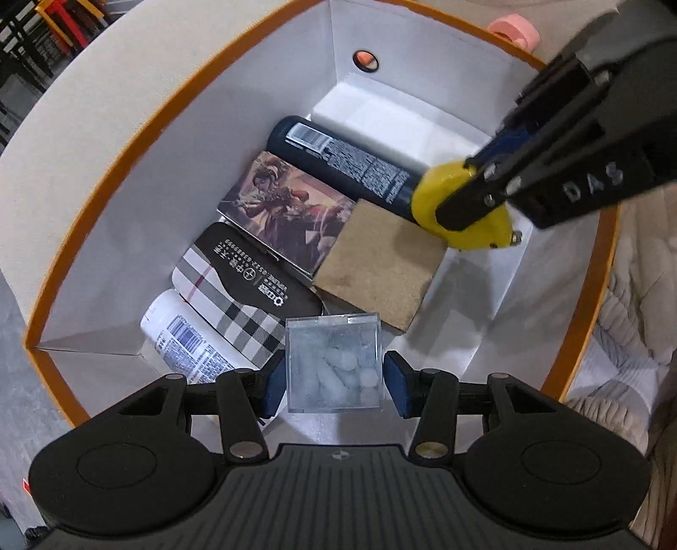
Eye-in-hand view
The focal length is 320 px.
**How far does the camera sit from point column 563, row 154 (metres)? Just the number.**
0.070

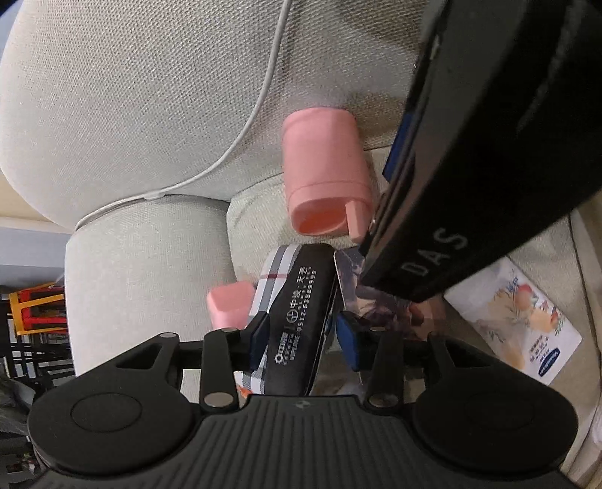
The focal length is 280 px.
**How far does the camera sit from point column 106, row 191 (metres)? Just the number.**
0.217

